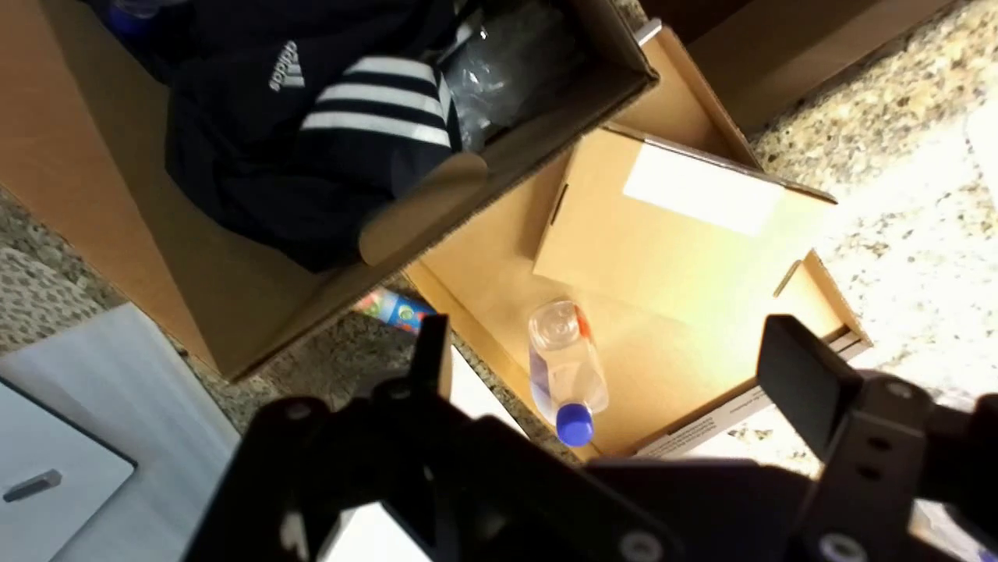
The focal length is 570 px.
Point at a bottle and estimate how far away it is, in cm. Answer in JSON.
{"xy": [566, 369], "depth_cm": 50.3}
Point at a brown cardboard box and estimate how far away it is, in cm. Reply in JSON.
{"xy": [223, 291], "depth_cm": 40.1}
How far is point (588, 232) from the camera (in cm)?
54.4
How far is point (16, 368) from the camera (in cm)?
52.1
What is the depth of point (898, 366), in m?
0.646
